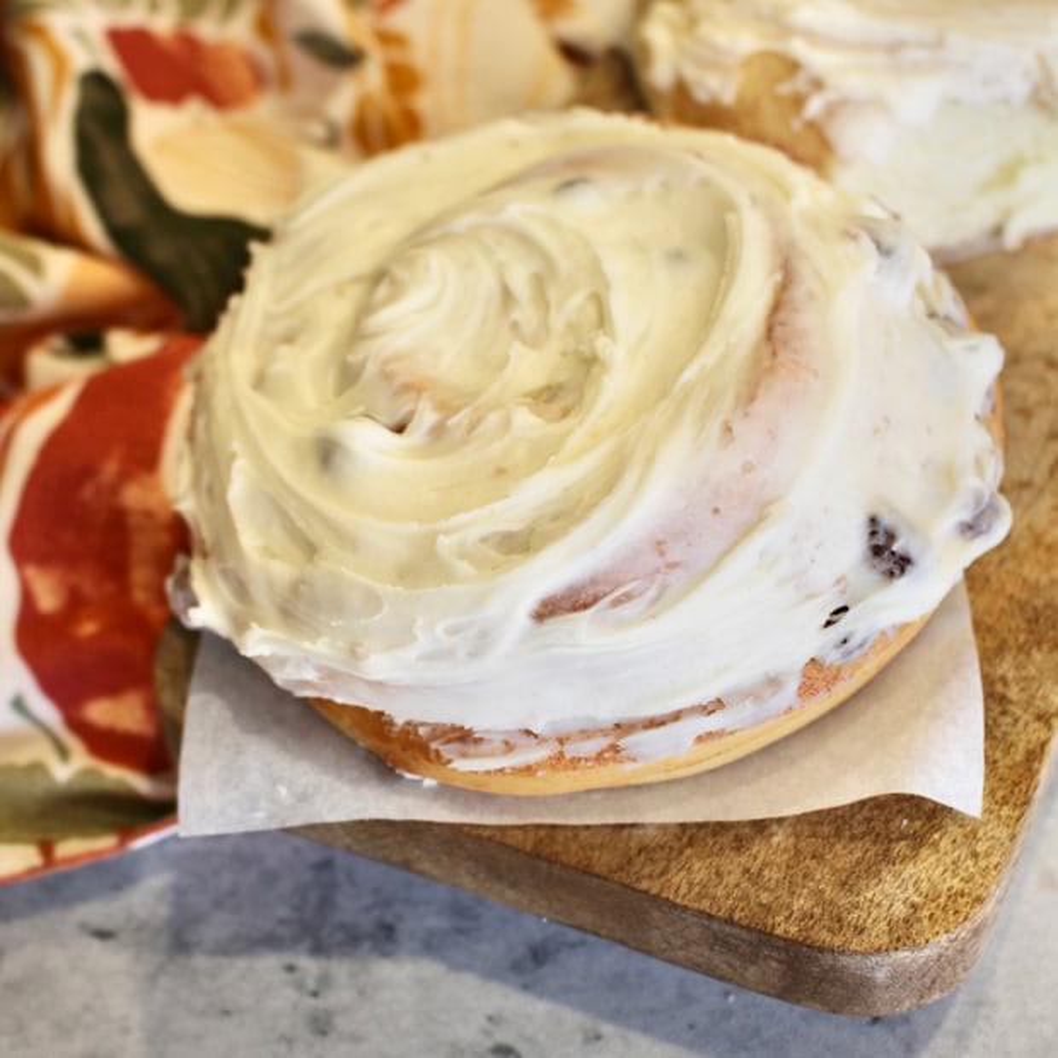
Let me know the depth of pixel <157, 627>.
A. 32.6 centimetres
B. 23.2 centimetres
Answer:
A. 32.6 centimetres
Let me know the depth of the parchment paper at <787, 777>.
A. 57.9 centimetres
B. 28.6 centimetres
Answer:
B. 28.6 centimetres
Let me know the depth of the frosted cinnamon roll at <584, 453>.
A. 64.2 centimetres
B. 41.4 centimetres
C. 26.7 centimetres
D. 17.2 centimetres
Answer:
C. 26.7 centimetres
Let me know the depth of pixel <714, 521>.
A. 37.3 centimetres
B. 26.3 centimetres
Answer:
B. 26.3 centimetres
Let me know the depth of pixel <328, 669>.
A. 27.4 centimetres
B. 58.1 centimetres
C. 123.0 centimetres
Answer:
A. 27.4 centimetres
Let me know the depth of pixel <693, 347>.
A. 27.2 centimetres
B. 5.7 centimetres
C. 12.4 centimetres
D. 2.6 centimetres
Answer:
A. 27.2 centimetres
